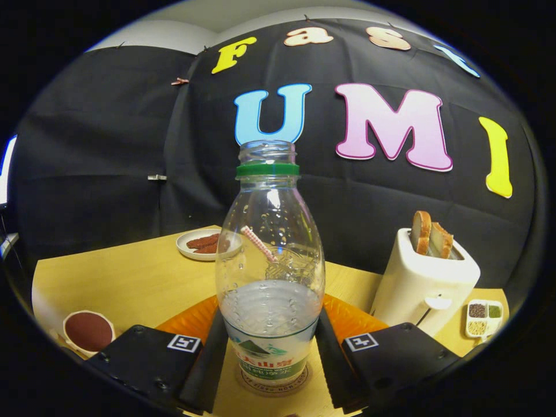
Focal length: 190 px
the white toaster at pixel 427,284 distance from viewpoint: 5.2 in
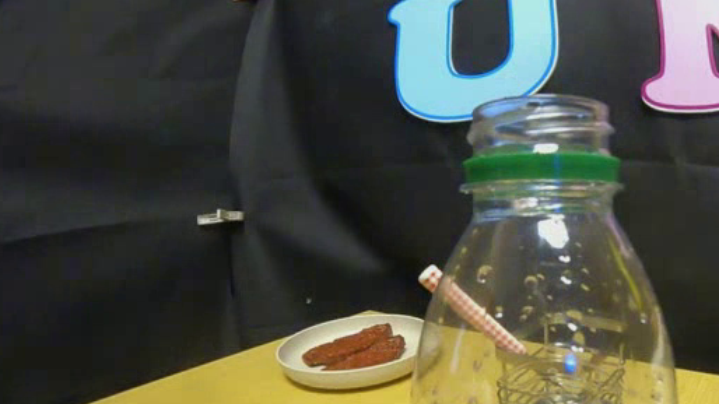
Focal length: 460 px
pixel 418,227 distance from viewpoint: 29.0 in
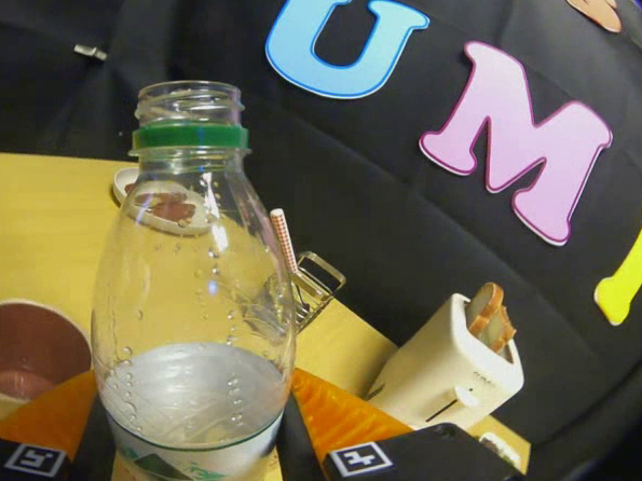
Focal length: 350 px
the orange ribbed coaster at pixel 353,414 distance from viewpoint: 4.2 in
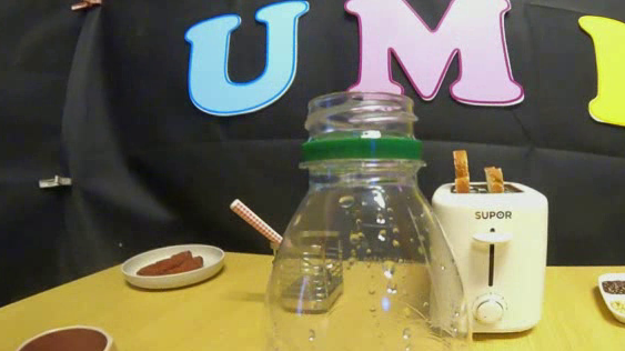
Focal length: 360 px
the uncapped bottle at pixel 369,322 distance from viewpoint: 3.2 in
